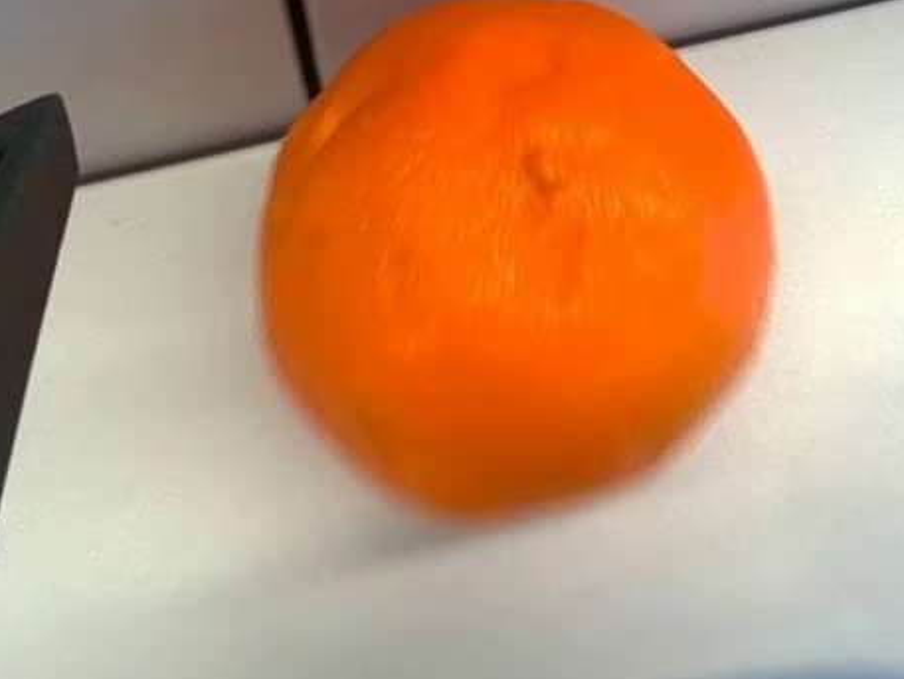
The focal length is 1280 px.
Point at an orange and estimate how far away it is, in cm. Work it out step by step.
Position in the image: (519, 202)
Opposite edges: (328, 436), (691, 73)
Apparent span = √((691 - 328)² + (436 - 73)²) = 513 px
Actual span ≈ 7.1 cm
Distance from the camera = focal length · actual span / apparent span = 1280 · 7.1 / 513 = 17.7 cm
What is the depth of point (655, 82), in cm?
17.6
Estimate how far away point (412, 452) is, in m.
0.170
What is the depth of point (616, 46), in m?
0.177
